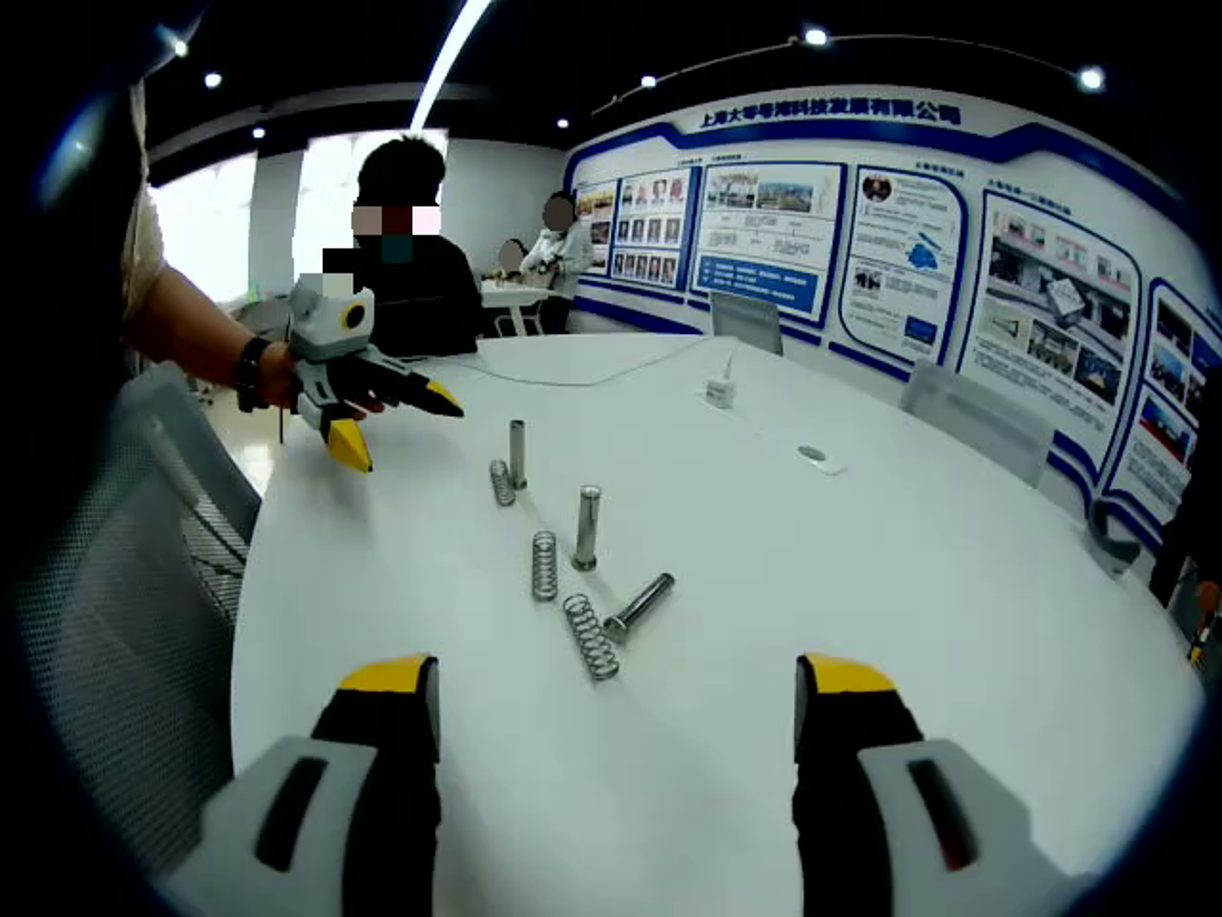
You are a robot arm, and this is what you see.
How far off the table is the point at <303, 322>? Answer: 5.7 inches
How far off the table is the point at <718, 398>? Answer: 0.6 inches
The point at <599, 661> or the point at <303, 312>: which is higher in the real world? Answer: the point at <303, 312>
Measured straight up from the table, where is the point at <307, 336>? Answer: 5.2 inches
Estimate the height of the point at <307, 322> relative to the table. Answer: 5.7 inches
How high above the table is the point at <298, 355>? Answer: 4.5 inches
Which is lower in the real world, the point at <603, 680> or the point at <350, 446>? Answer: the point at <603, 680>
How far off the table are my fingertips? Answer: 2.7 inches
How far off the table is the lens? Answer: 7.1 inches
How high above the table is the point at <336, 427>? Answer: 2.9 inches
